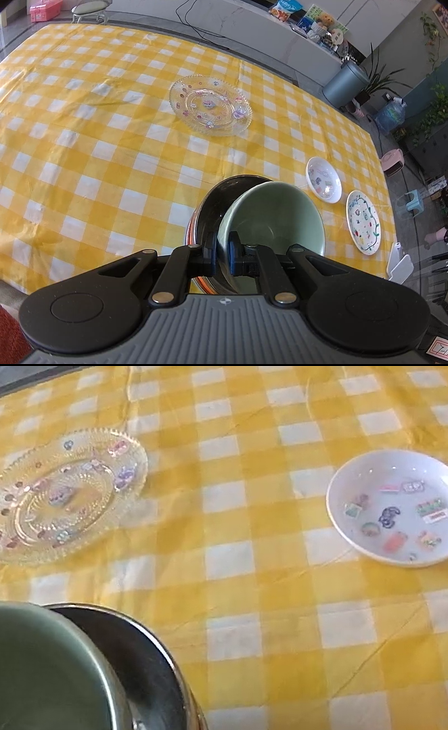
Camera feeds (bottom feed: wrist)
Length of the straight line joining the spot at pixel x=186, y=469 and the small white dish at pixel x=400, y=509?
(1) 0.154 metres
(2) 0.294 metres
1
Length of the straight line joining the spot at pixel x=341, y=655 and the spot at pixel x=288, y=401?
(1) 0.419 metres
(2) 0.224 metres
2
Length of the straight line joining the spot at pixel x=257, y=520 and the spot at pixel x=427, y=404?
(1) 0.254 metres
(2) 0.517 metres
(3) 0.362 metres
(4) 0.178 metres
4
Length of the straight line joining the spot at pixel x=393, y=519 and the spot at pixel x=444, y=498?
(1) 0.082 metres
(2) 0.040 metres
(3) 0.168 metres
2
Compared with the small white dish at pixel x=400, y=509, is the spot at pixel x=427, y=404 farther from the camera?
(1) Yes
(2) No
1
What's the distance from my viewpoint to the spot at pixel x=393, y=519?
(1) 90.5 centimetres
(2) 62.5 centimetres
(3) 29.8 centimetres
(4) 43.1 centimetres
3
